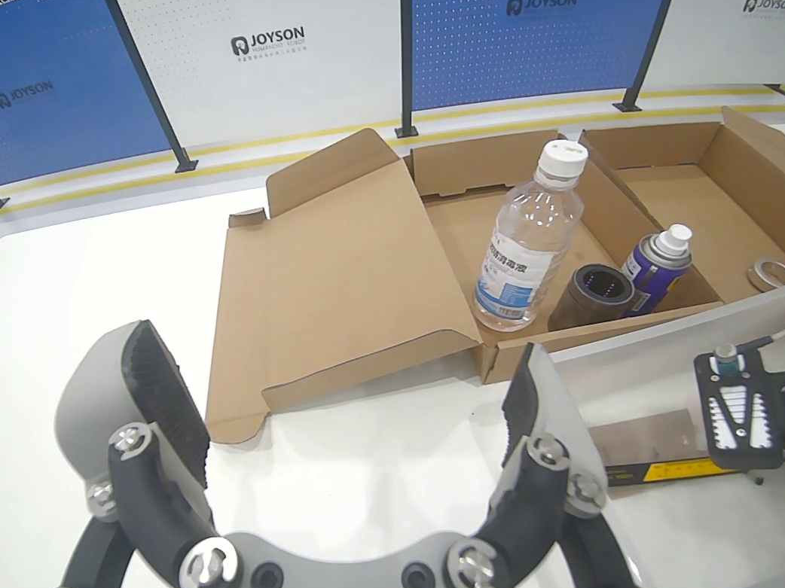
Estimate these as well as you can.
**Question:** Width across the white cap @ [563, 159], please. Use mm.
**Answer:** 31mm

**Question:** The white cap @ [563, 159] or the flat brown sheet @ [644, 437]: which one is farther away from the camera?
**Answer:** The flat brown sheet

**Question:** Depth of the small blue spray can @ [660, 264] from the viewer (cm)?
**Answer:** 28.9cm

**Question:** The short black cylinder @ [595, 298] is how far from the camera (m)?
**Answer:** 0.302m

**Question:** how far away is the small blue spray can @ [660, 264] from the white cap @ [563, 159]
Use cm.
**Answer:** 13.8cm

